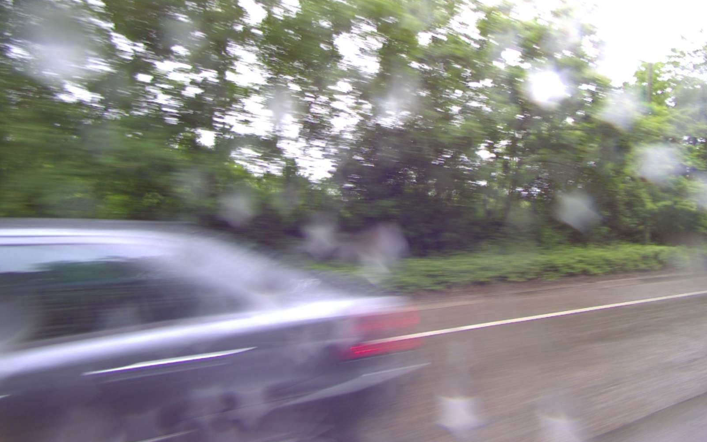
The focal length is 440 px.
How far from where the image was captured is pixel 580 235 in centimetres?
1151

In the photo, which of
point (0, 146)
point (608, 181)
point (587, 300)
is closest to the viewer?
point (0, 146)

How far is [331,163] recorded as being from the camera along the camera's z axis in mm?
8006

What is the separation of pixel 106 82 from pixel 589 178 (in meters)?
11.1

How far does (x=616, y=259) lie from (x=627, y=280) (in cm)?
76

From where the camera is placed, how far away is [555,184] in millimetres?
12447

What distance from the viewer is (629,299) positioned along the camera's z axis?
759cm

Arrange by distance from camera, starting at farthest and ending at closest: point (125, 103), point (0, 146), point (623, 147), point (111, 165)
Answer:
point (623, 147) → point (125, 103) → point (0, 146) → point (111, 165)

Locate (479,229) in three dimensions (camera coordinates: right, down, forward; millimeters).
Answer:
(2981, 183, 10224)

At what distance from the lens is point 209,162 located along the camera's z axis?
7.17 m

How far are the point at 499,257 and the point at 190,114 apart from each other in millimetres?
6306

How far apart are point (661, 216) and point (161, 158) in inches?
573

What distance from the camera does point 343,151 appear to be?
8.88 meters

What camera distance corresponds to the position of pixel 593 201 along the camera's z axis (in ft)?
38.1

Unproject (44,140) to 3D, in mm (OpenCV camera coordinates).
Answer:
(-3864, -976, 5525)

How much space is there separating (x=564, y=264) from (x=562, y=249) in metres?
0.74

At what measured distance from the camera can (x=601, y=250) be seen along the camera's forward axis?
32.9 ft

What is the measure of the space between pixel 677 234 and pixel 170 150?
15492mm

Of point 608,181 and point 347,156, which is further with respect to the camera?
point 608,181

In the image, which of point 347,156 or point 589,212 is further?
point 589,212

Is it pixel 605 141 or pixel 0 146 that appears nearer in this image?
pixel 0 146

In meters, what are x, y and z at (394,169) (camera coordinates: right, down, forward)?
(0.89, -1.06, 9.23)

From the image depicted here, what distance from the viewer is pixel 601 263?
384 inches
